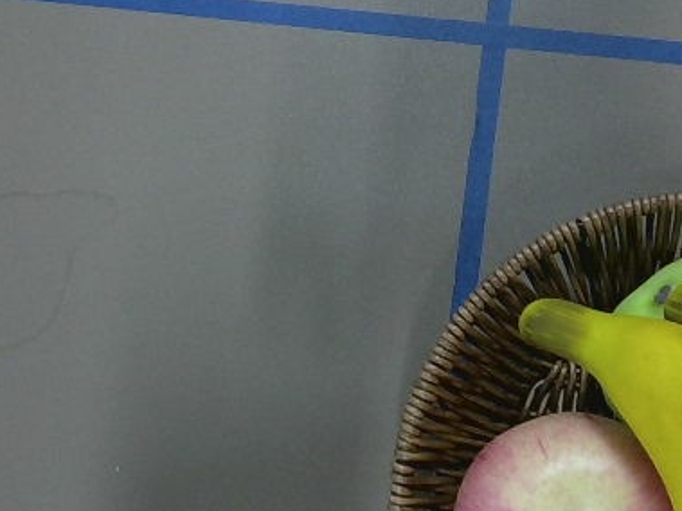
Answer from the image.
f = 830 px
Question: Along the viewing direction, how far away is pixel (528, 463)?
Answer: 264 millimetres.

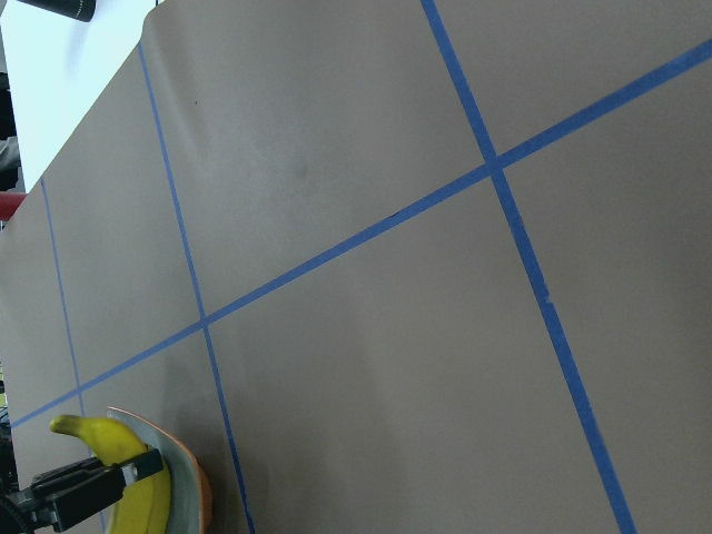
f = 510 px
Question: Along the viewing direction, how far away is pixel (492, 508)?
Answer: 383 millimetres.

